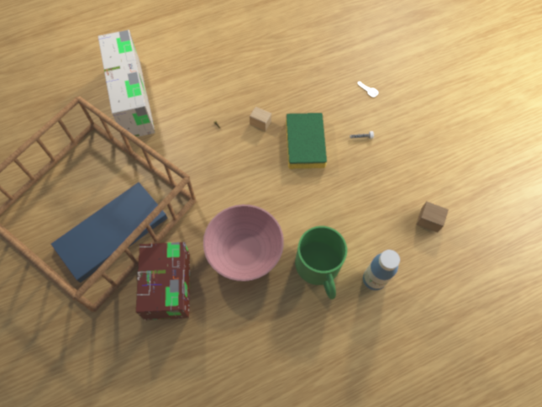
In this image, the depth of the spot at (82, 136) is roughly 981 millimetres.
The z-distance from the camera to the box at pixel (125, 83) is 932 millimetres.
Measured point to point, the box at pixel (125, 83) and the spot at (107, 49) are 94 millimetres apart.
The range from the camera to the sponge at pixel (306, 140) is 964 millimetres.
